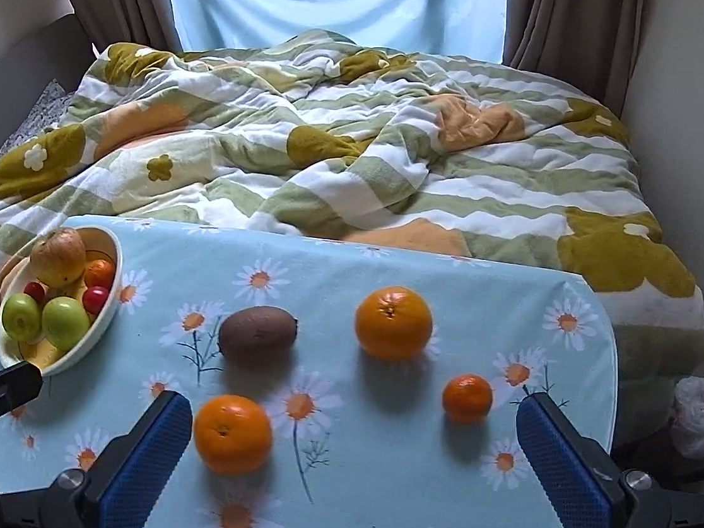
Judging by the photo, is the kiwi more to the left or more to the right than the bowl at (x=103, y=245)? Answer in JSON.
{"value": "right"}
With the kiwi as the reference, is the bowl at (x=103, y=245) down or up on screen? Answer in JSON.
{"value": "up"}
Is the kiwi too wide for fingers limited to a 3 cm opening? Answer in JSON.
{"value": true}
